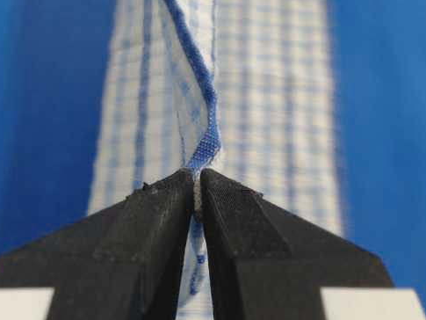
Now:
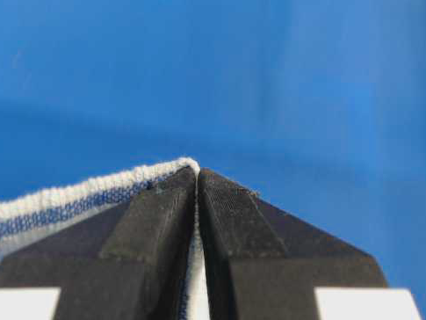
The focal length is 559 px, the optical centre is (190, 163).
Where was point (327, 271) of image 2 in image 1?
on the gripper
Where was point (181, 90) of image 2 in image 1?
out of view
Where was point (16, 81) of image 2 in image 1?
out of view
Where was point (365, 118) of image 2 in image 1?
out of view
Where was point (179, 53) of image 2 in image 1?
out of view
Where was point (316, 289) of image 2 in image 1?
on the gripper
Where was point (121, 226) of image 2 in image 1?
on the gripper
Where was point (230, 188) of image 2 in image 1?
on the gripper
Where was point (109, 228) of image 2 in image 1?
on the gripper
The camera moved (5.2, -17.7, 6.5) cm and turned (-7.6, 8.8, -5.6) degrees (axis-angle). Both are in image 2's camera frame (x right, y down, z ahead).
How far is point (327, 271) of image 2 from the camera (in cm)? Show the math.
In image 1: it moves with the camera, so can't triangulate
Estimated depth ~ 8.9 cm
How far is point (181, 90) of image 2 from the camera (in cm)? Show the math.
In image 1: out of view, so can't triangulate
Estimated depth ~ 32.0 cm
